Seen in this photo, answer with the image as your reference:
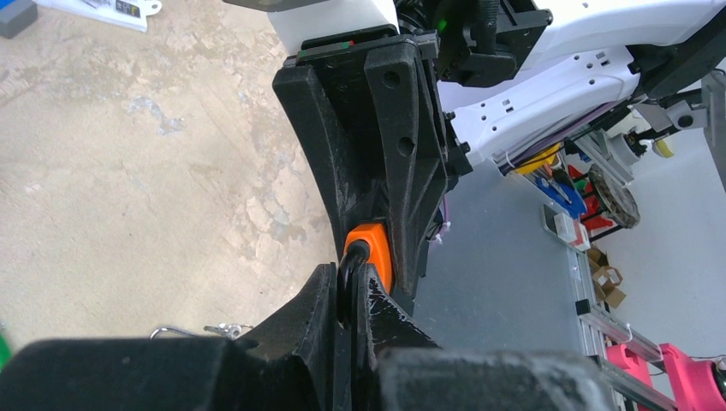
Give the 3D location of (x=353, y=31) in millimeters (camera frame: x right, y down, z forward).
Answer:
(-7, -84, 174)

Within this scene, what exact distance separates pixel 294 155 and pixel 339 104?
1.032ft

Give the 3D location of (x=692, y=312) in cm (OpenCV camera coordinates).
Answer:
(194.0, 61.6, 217.9)

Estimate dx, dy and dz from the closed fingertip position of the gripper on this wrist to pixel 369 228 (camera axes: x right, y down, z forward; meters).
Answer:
(0.008, -0.015, 0.042)

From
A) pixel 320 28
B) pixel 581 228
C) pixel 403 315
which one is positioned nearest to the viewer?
pixel 403 315

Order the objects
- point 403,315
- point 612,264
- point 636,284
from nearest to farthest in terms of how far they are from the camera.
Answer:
point 403,315 → point 636,284 → point 612,264

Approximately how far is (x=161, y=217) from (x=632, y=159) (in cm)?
143.5

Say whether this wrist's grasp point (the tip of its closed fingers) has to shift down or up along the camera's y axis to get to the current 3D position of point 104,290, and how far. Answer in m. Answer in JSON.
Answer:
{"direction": "down", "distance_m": 0.044}

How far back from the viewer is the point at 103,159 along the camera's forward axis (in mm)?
353

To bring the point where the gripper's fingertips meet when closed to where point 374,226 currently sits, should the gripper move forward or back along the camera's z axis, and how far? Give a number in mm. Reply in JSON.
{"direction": "forward", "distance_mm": 46}

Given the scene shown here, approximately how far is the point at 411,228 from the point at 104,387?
17.9 centimetres

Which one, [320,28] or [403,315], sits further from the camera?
[320,28]

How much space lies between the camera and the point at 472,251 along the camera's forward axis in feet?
2.039

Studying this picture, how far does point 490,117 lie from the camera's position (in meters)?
0.430

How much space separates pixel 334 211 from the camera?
20.0cm

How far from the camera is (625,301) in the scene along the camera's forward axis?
2.476 meters

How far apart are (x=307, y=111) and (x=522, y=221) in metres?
0.688

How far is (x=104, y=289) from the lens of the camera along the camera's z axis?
0.307 meters

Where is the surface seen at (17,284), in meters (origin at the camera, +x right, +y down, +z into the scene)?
(-0.267, 0.057, 0.277)

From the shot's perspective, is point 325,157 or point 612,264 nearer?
point 325,157

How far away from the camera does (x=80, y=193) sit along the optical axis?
1.078ft

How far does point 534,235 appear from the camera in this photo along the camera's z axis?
0.773 meters

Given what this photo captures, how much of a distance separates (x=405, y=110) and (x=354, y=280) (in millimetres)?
83

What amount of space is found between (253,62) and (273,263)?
1.007 feet

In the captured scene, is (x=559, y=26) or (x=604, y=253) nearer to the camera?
(x=559, y=26)

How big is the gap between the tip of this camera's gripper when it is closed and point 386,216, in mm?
68

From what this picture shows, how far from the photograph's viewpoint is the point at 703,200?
2417mm
